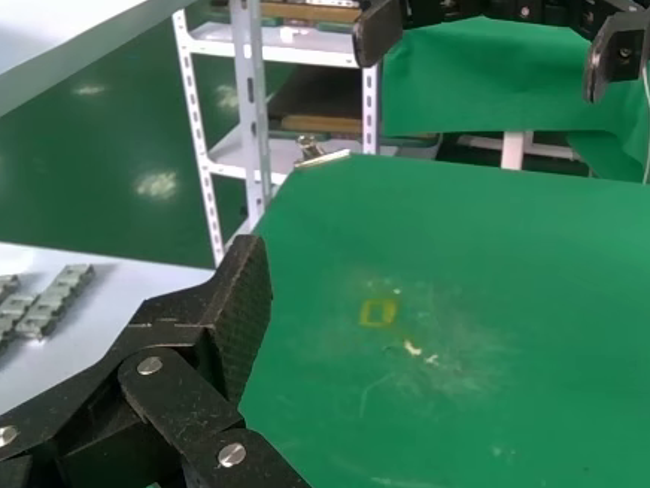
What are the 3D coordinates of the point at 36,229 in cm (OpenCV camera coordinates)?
(-88.8, -5.1, 219.2)

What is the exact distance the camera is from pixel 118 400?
0.376ft

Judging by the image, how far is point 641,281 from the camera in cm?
62.1

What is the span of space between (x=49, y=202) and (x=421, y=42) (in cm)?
150.2

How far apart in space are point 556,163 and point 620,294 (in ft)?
5.15

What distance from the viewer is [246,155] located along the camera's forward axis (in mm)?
749

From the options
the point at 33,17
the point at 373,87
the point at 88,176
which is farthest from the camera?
the point at 88,176

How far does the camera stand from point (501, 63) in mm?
1290

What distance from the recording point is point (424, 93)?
136.0 cm

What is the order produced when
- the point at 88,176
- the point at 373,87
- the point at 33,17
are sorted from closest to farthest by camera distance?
the point at 33,17 → the point at 373,87 → the point at 88,176

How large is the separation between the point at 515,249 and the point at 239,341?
57.3cm

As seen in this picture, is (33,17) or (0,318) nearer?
(33,17)

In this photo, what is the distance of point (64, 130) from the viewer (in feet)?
8.85

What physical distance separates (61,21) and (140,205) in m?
1.90

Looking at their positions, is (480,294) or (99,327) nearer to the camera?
(480,294)

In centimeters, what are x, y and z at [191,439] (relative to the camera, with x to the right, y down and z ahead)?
(-1.8, 2.7, 9.7)

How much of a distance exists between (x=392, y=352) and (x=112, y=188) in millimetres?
1970

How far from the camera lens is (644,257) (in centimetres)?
64.9

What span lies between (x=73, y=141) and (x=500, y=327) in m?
2.37

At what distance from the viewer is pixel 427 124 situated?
4.592 feet

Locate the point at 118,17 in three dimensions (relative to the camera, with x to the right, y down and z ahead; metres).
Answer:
(-0.124, -0.140, 0.414)

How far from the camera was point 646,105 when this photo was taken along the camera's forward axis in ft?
3.88

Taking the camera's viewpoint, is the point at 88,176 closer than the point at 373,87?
No
